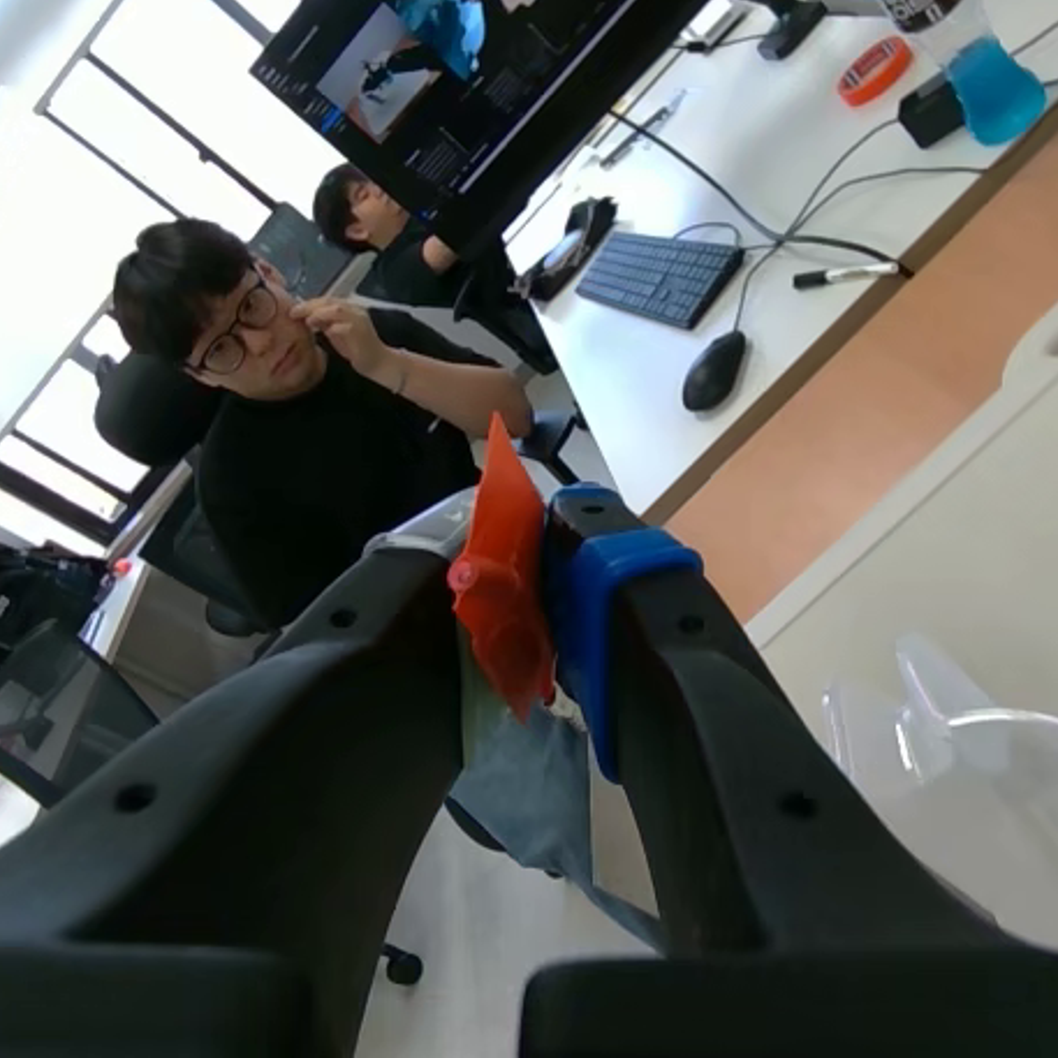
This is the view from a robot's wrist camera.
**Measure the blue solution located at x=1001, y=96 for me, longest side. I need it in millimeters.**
~89 mm

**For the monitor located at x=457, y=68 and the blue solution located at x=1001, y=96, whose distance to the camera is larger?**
the monitor

